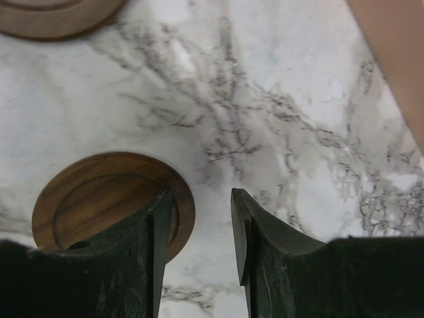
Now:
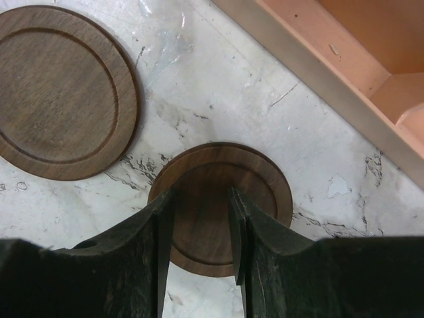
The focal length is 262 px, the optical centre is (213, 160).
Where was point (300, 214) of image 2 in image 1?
[297, 117]
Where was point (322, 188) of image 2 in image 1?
[321, 90]
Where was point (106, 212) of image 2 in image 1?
[85, 98]
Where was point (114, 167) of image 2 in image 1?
[98, 36]
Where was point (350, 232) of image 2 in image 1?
[336, 139]
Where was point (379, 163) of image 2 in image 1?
[371, 70]
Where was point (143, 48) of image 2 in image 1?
out of view
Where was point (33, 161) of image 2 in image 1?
out of view
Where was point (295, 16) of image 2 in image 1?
out of view
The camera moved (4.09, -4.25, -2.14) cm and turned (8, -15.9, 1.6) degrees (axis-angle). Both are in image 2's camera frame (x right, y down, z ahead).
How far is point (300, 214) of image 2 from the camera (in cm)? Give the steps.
Same point in image 1: (297, 117)
Lens distortion: small
With the camera's turn undone = (297, 117) rotated by (-8, 15.9, -1.6) degrees = (385, 147)
Disparity in x = 385 - 300 = 85 px
Pixels from centre = 385 - 213 = 172 px
Depth = (focal length * move right - pixels from centre * move ahead) / disparity = (262 * 4.09 - 172 * (-2.14)) / 85 = (1071.58 - (-368.08)) / 85 = 1439.66 / 85 = 16.9 cm
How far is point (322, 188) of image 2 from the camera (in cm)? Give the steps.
Same point in image 1: (321, 90)
Lens distortion: small
With the camera's turn undone = (321, 90) rotated by (-8, 15.9, -1.6) degrees = (413, 115)
Disparity in x = 413 - 322 = 91 px
Pixels from centre = 413 - 213 = 200 px
Depth = (focal length * move right - pixels from centre * move ahead) / disparity = (262 * 4.09 - 200 * (-2.14)) / 91 = (1071.58 - (-428)) / 91 = 1499.58 / 91 = 16.5 cm
